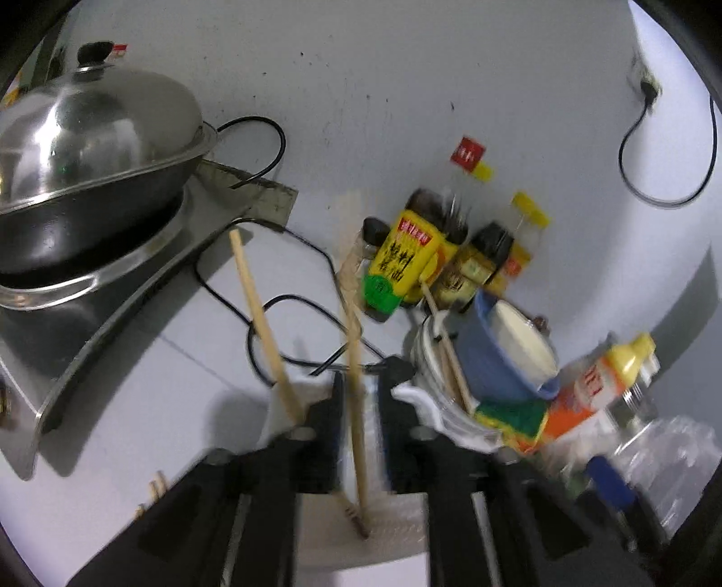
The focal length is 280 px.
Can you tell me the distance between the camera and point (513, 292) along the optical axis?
465 millimetres

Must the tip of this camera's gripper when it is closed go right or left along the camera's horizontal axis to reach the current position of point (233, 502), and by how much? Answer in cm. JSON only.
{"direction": "left", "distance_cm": 3.6}

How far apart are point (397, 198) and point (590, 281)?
1.409 ft

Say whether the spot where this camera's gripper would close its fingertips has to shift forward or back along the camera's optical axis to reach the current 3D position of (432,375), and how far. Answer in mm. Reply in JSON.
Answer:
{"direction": "forward", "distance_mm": 146}

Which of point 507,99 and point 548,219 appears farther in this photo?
point 548,219

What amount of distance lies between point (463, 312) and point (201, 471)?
1.303 feet

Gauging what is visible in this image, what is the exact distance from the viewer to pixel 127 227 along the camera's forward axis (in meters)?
0.155

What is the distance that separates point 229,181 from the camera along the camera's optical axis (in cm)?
38.7

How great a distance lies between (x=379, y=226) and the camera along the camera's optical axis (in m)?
0.353

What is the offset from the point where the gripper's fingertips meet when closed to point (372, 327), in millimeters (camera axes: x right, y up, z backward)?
(21, 8, -245)

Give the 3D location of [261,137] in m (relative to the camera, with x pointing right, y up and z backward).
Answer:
(-0.149, 0.264, -0.353)

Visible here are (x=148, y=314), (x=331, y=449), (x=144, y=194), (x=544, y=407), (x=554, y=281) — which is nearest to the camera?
(x=331, y=449)

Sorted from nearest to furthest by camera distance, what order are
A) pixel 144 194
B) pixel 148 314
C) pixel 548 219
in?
pixel 144 194, pixel 148 314, pixel 548 219

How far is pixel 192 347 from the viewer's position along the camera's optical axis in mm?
238

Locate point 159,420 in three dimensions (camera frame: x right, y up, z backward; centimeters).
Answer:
(-16.7, -9.5, -17.6)

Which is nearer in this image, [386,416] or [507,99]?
[386,416]

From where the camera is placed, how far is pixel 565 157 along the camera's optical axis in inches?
11.67

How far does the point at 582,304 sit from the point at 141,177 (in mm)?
710

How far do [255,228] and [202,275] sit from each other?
0.148m

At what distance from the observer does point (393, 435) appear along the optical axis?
84mm

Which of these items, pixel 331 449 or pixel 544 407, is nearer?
pixel 331 449

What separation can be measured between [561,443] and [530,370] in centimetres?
12.2

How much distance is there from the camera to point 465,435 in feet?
0.975

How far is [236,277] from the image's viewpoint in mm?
330

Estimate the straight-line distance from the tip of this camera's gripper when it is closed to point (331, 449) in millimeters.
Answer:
53

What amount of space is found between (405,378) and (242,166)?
402 millimetres

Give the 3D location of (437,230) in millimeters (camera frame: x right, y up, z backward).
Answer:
(89, 86, -290)
